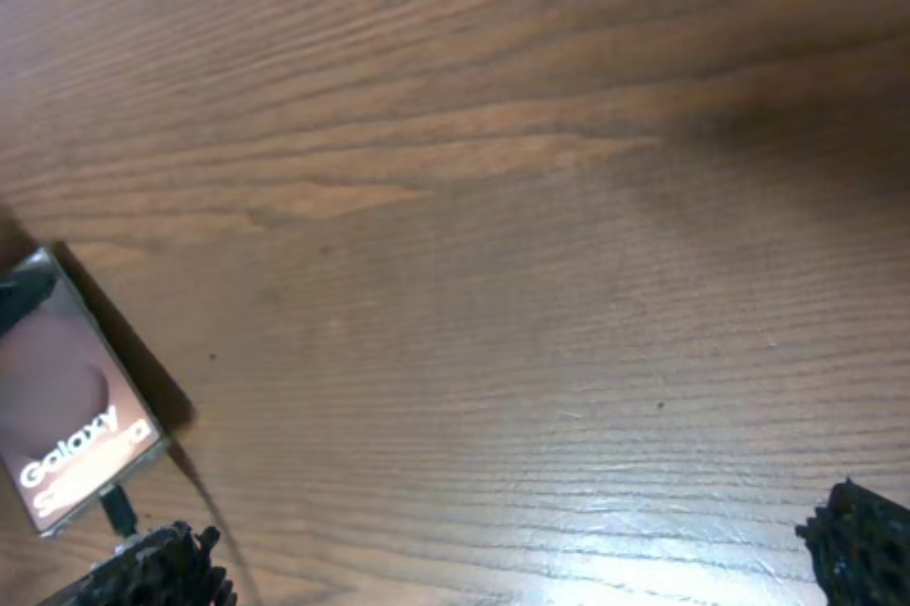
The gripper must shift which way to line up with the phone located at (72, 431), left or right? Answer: left
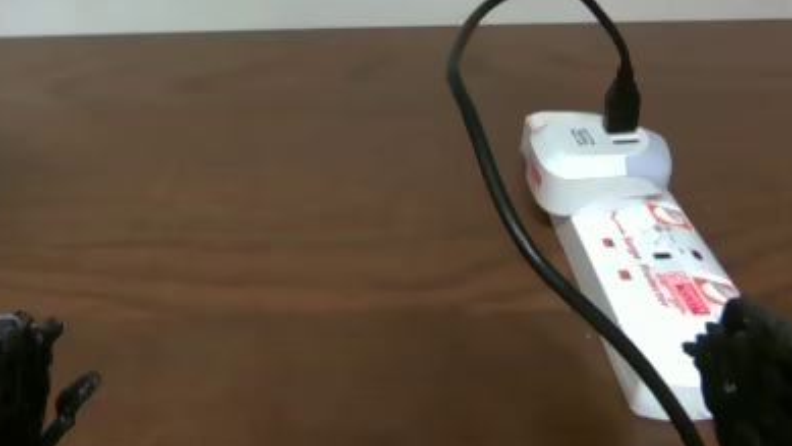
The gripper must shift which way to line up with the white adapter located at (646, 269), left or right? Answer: right
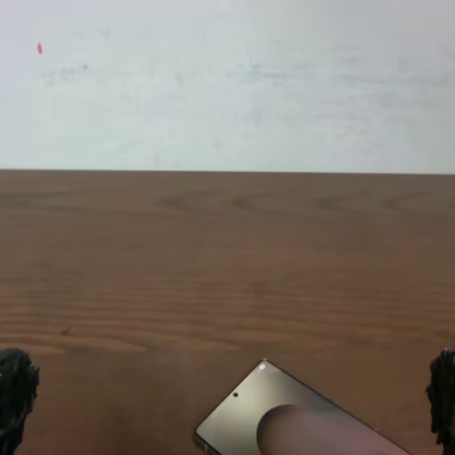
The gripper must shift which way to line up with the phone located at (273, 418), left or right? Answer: right
